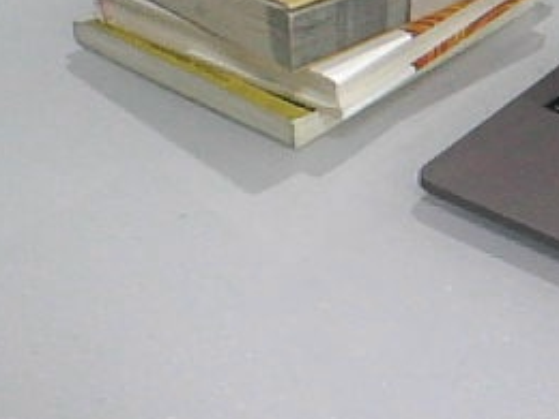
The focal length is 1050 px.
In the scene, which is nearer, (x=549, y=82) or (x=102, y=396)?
(x=102, y=396)

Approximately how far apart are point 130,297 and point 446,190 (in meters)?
0.141

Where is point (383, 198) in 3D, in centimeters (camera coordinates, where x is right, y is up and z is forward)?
(4.7, 0.5, 47.5)

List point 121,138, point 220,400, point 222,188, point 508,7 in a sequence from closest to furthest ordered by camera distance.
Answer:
point 220,400
point 222,188
point 121,138
point 508,7

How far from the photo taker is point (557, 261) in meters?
0.430

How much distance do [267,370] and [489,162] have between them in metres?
0.156

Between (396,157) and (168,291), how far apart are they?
0.460 feet

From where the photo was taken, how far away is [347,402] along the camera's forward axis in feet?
1.205

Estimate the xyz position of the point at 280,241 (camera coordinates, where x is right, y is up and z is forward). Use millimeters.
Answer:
(1, -14, 450)

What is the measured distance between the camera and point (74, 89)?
22.52 inches

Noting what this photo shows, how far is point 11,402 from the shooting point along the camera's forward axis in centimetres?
37.8

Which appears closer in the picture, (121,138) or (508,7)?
(121,138)

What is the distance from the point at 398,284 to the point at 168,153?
0.487 ft

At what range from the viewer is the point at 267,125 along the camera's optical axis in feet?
1.694

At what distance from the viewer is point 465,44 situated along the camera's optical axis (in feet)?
1.863

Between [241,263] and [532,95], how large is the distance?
18.4 centimetres

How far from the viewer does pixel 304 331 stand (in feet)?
1.312

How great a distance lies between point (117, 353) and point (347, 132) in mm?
184

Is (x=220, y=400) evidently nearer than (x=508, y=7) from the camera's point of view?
Yes

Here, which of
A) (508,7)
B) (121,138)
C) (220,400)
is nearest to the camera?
(220,400)

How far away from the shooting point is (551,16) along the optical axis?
2.097 ft

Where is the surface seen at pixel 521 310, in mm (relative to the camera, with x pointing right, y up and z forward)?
(95, -40, 404)

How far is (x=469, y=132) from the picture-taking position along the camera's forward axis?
1.619 feet
